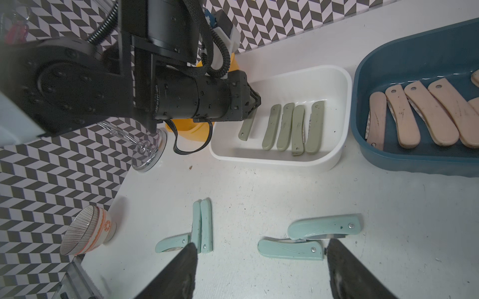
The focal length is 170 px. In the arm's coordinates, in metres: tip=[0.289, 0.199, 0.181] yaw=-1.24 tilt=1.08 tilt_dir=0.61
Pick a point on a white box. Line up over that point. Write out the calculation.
White box: at (336, 104)
Going straight down, the gripper lands at: (309, 259)
Offset right in the image ≈ 0.089 m
Offset up in the image ≈ 0.224 m
Image right, in the arm's axes = (cos(yaw), sin(yaw)) = (cos(-1.24), sin(-1.24)) = (0.325, -0.946)
Image up, in the arm's axes = (-sin(yaw), cos(yaw)) = (0.946, 0.325)
Move = offset right × image right + offset up × image up = 0.089 × (0.325, -0.946) + 0.224 × (0.946, 0.325) = (0.241, -0.011) m
New position = tip + move = (0.289, 0.199) + (0.241, -0.011) = (0.530, 0.188) m
Length of the move = √(0.241² + (-0.011)²) = 0.241 m
Lined up to begin with (within 0.02 m)? 0.241 ≥ 0.02, so no
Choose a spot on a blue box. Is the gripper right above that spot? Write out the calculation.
Blue box: at (389, 64)
Going straight down, the gripper lands at: (309, 259)
Offset right in the image ≈ 0.160 m
Offset up in the image ≈ 0.226 m
Image right, in the arm's axes = (cos(yaw), sin(yaw)) = (cos(-1.24), sin(-1.24)) = (0.325, -0.946)
Image up, in the arm's axes = (-sin(yaw), cos(yaw)) = (0.946, 0.325)
Move = offset right × image right + offset up × image up = 0.160 × (0.325, -0.946) + 0.226 × (0.946, 0.325) = (0.266, -0.078) m
New position = tip + move = (0.289, 0.199) + (0.266, -0.078) = (0.555, 0.121) m
Length of the move = √(0.266² + (-0.078)²) = 0.277 m
Lined up (within 0.02 m)? 0.277 ≥ 0.02, so no
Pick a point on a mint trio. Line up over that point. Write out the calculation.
Mint trio: at (205, 225)
Going straight down, the gripper lands at: (309, 259)
Offset right in the image ≈ -0.180 m
Offset up in the image ≈ 0.051 m
Image right, in the arm's axes = (cos(yaw), sin(yaw)) = (cos(-1.24), sin(-1.24)) = (0.325, -0.946)
Image up, in the arm's axes = (-sin(yaw), cos(yaw)) = (0.946, 0.325)
Move = offset right × image right + offset up × image up = -0.180 × (0.325, -0.946) + 0.051 × (0.946, 0.325) = (-0.010, 0.187) m
New position = tip + move = (0.289, 0.199) + (-0.010, 0.187) = (0.279, 0.386) m
Length of the move = √((-0.010)² + 0.187²) = 0.187 m
Lined up to begin with (within 0.02 m)? 0.187 ≥ 0.02, so no
